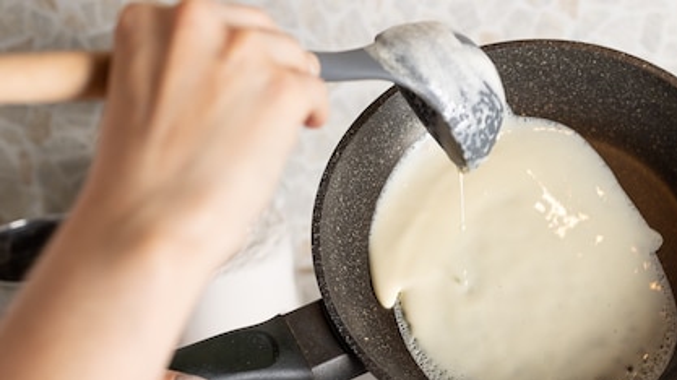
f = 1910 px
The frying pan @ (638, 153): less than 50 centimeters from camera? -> No
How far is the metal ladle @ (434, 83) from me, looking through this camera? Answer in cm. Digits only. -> 94.5
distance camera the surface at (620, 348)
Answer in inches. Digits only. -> 43.0
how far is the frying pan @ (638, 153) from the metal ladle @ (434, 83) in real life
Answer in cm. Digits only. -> 22.5
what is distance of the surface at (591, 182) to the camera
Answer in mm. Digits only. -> 1117
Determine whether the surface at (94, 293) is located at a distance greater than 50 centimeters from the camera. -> Yes
